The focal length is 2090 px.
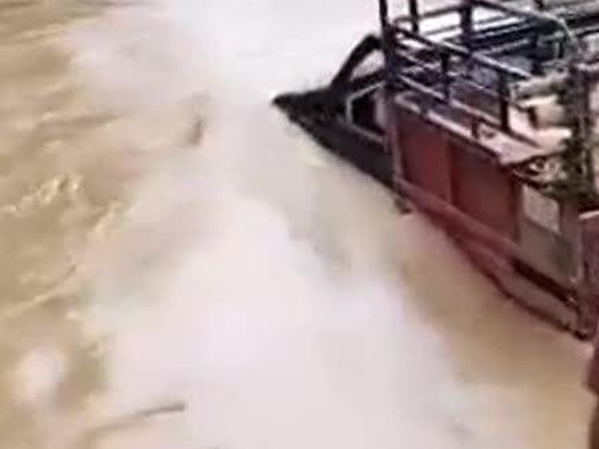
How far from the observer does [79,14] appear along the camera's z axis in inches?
682

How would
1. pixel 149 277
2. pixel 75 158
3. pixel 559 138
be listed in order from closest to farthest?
pixel 559 138 < pixel 149 277 < pixel 75 158

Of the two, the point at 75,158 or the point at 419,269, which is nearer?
the point at 419,269

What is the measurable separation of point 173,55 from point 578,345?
698 cm

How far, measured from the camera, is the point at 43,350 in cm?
986

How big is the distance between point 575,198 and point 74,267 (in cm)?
332

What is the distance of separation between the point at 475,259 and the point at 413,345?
66cm

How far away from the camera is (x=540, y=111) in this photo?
30.6 ft

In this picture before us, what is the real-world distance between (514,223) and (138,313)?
204 cm

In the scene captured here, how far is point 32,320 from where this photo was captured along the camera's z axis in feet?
33.7

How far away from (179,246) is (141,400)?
2.08 metres

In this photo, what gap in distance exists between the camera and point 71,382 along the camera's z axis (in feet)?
31.0

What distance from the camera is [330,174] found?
467 inches

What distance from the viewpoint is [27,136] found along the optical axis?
13446mm

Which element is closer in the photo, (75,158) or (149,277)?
(149,277)

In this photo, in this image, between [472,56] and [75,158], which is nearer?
[472,56]

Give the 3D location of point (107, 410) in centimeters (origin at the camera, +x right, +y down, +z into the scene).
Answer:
(-83, 81, 910)

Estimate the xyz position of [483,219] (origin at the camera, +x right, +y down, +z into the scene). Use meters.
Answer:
(0.86, -0.02, 9.73)

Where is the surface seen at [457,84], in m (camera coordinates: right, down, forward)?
(0.76, -0.67, 10.06)

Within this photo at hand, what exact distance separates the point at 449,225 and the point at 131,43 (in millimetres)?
6321

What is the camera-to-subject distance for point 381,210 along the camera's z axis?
1105 cm

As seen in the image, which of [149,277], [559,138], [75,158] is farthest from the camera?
[75,158]

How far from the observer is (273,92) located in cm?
1395
